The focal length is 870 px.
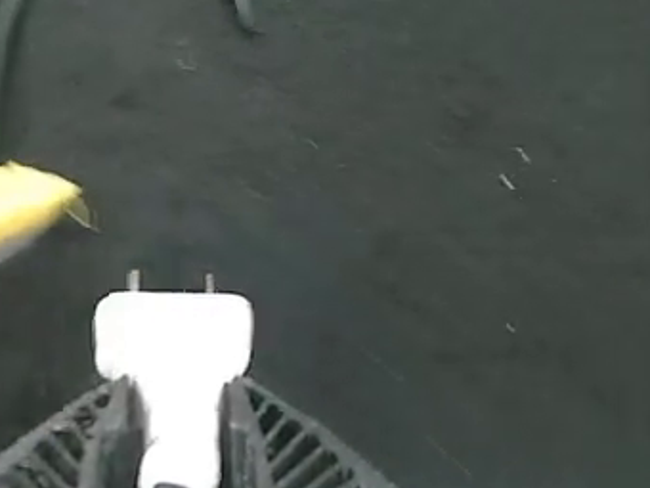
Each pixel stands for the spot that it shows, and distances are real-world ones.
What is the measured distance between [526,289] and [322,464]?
133 millimetres

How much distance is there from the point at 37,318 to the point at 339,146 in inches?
3.63

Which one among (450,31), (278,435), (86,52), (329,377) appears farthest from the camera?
(450,31)

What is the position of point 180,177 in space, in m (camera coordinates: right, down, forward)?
(-0.038, -0.018, 0.226)

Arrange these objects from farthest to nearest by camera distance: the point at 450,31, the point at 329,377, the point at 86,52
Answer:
the point at 450,31 > the point at 86,52 > the point at 329,377

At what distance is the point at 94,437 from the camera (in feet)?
0.359

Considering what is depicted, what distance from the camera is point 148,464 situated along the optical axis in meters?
0.120

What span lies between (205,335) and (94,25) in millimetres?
137

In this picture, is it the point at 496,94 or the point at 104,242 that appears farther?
the point at 496,94

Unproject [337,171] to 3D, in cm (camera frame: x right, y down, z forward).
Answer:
(0.3, -1.9, 23.5)

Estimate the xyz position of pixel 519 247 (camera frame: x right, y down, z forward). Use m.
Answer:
(0.051, 0.001, 0.236)

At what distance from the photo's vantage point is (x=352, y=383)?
0.214 m

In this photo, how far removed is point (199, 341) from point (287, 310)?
86 millimetres

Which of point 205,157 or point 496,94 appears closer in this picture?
point 205,157

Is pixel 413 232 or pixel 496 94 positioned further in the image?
pixel 496 94

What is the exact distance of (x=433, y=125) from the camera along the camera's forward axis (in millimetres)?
246

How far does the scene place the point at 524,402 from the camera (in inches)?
8.64

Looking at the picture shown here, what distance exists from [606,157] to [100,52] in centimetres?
14.3

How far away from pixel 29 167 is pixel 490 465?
0.451 ft

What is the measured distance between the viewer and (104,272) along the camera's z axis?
21.3cm

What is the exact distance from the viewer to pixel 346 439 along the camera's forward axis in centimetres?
20.8

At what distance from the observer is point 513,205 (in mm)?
240

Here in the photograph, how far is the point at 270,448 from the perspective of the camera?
4.48 inches
